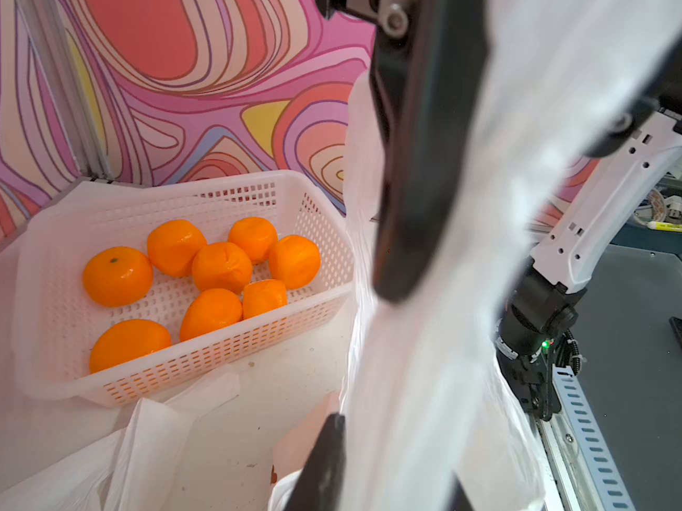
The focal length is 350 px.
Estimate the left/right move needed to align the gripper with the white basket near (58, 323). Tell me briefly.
For the white basket: 32.5 cm to the left.

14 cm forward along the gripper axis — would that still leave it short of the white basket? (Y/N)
Y.

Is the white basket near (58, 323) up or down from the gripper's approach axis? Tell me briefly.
It's down in the gripper's frame.

